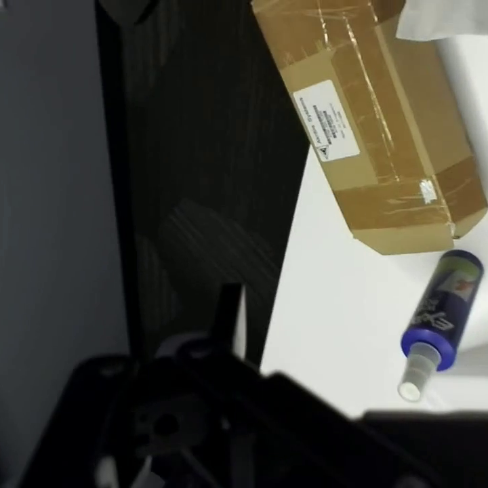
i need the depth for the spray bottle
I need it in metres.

0.485 meters

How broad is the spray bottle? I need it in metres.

0.048 meters

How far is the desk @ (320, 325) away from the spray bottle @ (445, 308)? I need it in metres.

0.278 meters

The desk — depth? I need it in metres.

0.736 meters

